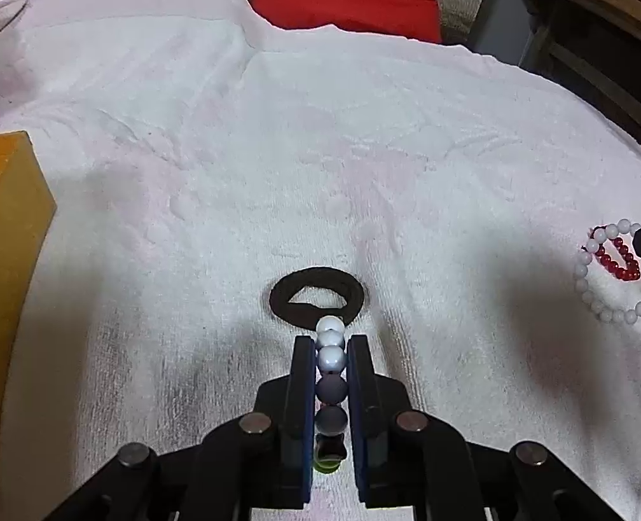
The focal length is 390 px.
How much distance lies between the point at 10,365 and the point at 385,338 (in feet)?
0.664

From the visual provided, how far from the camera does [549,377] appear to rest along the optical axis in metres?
0.194

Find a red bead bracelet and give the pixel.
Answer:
(619, 256)

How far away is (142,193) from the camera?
241 mm

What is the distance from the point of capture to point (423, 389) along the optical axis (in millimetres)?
185

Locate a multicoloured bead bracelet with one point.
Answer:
[330, 371]

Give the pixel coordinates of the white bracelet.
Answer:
[588, 293]

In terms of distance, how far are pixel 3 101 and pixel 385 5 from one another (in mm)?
688

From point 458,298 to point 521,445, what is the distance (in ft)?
0.539

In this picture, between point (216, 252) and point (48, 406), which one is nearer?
point (48, 406)

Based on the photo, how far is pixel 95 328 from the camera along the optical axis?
0.577 ft

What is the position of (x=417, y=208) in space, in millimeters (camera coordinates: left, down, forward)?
(-68, -36, 267)

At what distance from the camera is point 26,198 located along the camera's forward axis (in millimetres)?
178

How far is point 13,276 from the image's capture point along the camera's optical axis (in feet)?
0.539

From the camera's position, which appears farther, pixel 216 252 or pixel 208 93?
pixel 208 93

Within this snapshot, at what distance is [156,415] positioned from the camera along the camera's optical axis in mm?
156

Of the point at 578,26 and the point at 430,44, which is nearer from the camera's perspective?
the point at 430,44

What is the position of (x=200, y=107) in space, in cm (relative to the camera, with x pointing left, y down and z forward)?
(11.0, -13.9, 32.6)

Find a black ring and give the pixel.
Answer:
(316, 300)

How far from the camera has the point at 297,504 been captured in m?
0.067

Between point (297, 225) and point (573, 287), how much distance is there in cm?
20.4
